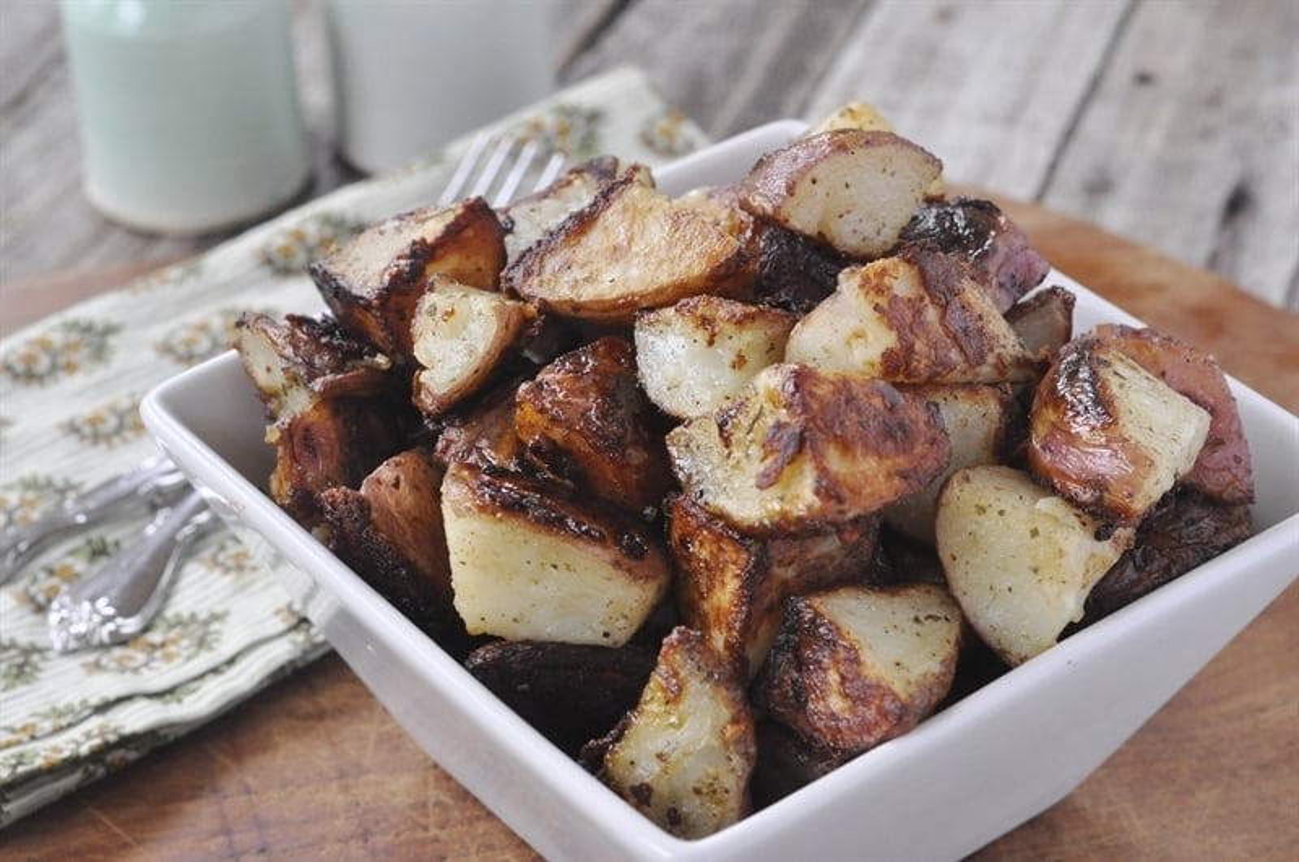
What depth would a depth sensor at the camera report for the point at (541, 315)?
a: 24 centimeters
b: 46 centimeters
b
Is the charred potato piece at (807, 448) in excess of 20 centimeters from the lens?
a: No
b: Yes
b
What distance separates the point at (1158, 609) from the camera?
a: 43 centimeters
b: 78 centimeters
a
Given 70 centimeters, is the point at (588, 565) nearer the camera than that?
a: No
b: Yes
b
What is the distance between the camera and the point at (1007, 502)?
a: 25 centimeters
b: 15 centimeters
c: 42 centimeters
c
